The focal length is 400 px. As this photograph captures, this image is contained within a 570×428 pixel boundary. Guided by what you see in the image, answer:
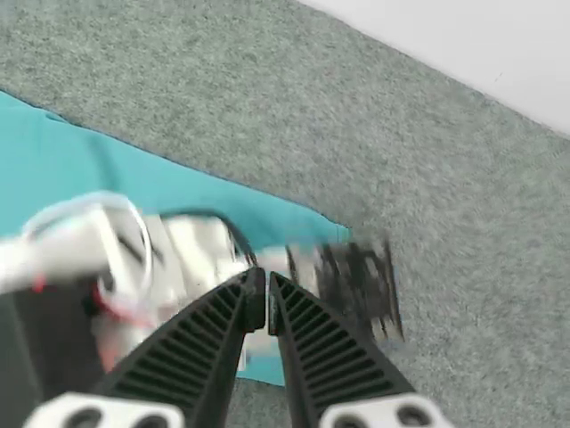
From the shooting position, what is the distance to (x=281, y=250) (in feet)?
1.11

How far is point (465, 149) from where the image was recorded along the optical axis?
457 mm

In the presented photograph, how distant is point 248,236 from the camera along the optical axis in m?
0.34

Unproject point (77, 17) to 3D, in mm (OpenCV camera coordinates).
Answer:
(-182, -166, 339)

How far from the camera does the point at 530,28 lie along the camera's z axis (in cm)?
40.7

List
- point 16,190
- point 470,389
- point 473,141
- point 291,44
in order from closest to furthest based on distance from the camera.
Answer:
1. point 16,190
2. point 470,389
3. point 291,44
4. point 473,141

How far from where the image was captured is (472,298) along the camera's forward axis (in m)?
0.40

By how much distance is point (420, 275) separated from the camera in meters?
0.39

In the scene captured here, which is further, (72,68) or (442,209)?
(442,209)

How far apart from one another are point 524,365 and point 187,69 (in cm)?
43.2

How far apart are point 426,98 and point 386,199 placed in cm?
14.3

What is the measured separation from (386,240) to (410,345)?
97mm

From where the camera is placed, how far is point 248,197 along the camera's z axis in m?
0.35

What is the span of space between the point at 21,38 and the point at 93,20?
0.06 m

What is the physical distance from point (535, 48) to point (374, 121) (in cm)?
18.8

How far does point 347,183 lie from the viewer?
1.276 ft

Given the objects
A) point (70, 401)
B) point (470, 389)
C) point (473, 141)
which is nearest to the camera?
point (70, 401)

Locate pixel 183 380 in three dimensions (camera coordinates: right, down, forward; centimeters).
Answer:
(-2.3, 3.5, 8.6)

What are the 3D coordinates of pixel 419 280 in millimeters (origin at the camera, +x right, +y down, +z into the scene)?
(122, 63, 387)

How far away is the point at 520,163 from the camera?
48.2 centimetres

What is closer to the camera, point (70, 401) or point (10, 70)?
point (70, 401)

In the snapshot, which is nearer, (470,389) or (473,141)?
(470,389)
